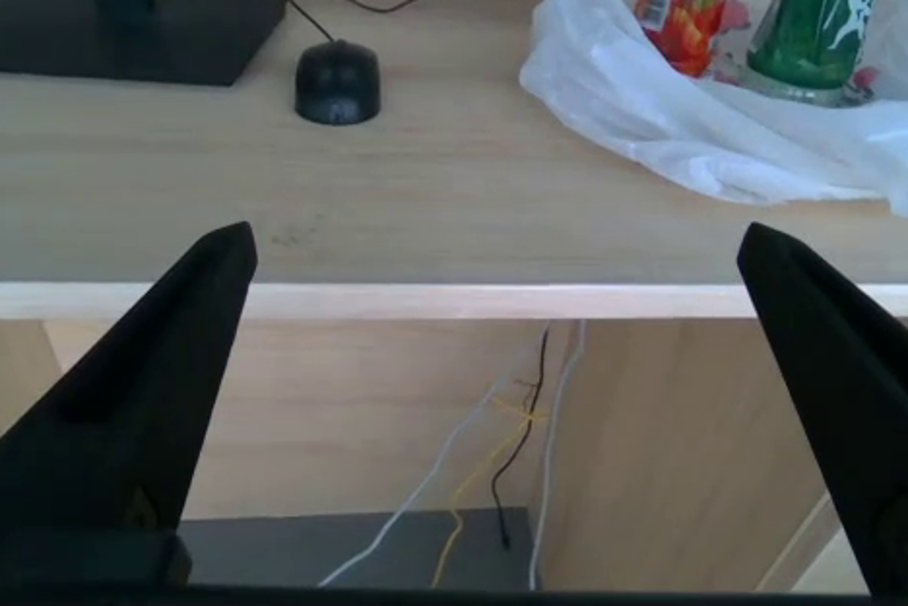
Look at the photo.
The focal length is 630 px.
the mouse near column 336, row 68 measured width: 5 centimetres.
